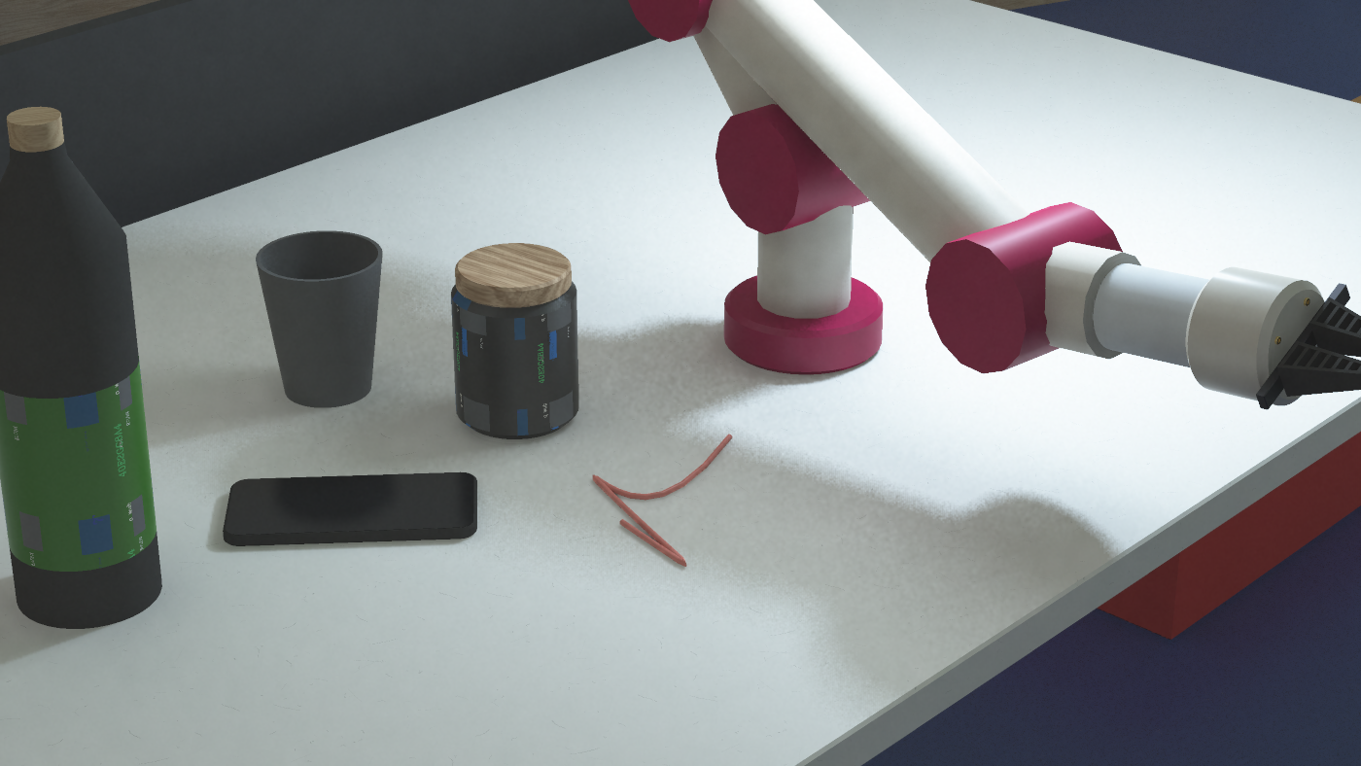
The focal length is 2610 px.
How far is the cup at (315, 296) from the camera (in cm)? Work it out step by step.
True span ≈ 12.6 cm
Edges: (306, 405), (321, 230)
Span in the image = √((321 − 306)² + (405 − 230)²) = 176 px
Distance = focal length × true span ÷ span in the image = 2610 × 12.6 ÷ 176 = 186.9 cm
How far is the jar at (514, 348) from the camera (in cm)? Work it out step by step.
True span ≈ 13.4 cm
Edges: (513, 243), (516, 438)
Span in the image = √((516 − 513)² + (438 − 243)²) = 195 px
Distance = focal length × true span ÷ span in the image = 2610 × 13.4 ÷ 195 = 179.4 cm
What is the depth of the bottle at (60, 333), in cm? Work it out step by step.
True span ≈ 31.7 cm
Edges: (37, 107), (91, 627)
Span in the image = √((91 − 37)² + (627 − 107)²) = 523 px
Distance = focal length × true span ÷ span in the image = 2610 × 31.7 ÷ 523 = 158.2 cm
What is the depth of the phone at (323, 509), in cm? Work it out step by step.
True span ≈ 16.0 cm
Edges: (227, 513), (477, 505)
Span in the image = √((477 − 227)² + (513 − 505)²) = 250 px
Distance = focal length × true span ÷ span in the image = 2610 × 16.0 ÷ 250 = 167.0 cm
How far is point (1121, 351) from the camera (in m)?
1.622
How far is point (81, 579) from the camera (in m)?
1.552
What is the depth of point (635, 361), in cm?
189.6
